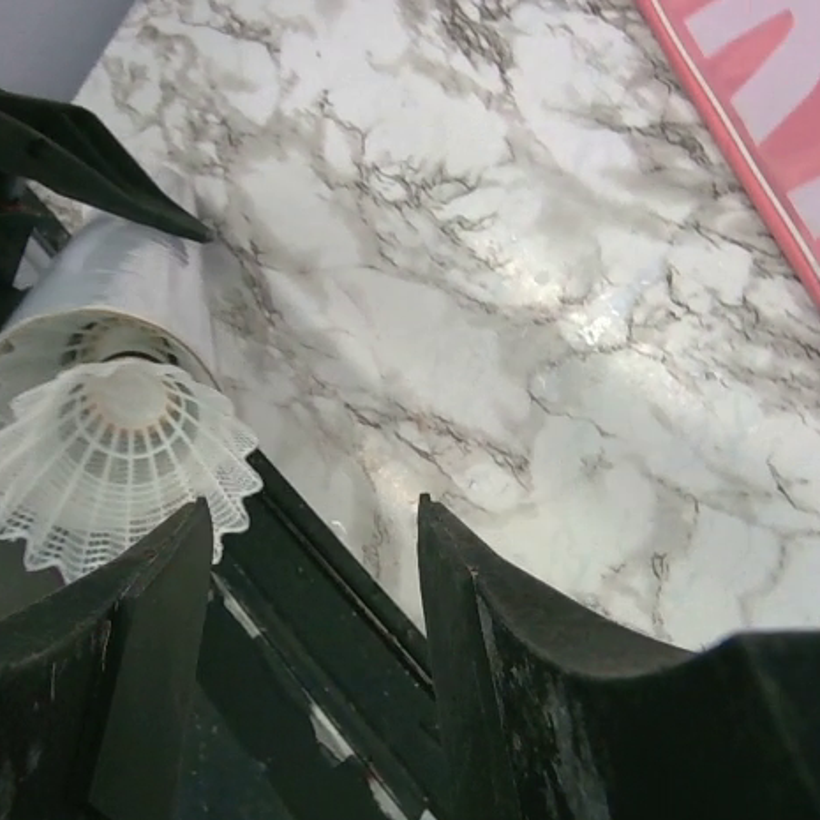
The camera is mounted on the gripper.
If this photo were placed immediately to the left of another photo, would the shuttlecock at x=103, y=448 be closer to the join than to this photo's outer edge?
Options: no | yes
no
Suppose the arm on whichever side of the frame is closer handles the pink bag at x=792, y=80. Is that the right-side arm?
Options: no | yes
yes
Would the shuttlecock mostly fit inside a crop of the image's right half?
Options: no | yes
no
